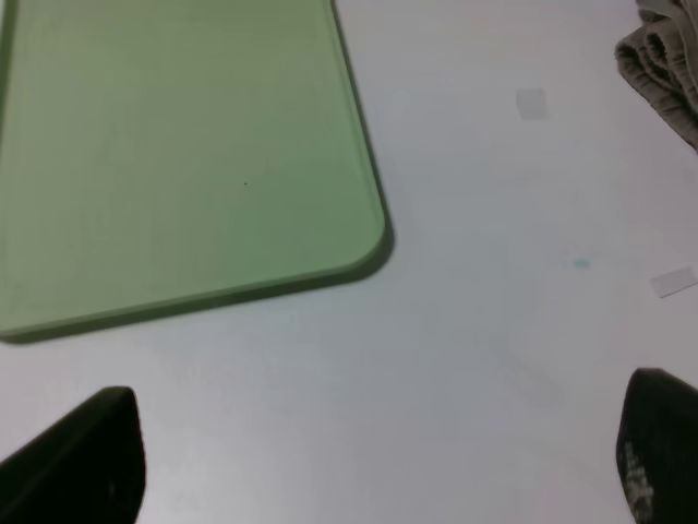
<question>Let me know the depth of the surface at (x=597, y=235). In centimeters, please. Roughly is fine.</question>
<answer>38 centimeters</answer>
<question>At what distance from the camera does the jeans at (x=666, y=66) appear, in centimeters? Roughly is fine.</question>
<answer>41 centimeters</answer>
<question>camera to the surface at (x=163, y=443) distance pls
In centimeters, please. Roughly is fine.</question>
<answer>33 centimeters</answer>
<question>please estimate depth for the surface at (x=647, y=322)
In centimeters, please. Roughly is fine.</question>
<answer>35 centimeters</answer>
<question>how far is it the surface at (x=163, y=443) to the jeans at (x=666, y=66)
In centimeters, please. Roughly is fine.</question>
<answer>37 centimeters</answer>
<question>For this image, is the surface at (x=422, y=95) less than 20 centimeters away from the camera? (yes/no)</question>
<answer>no</answer>
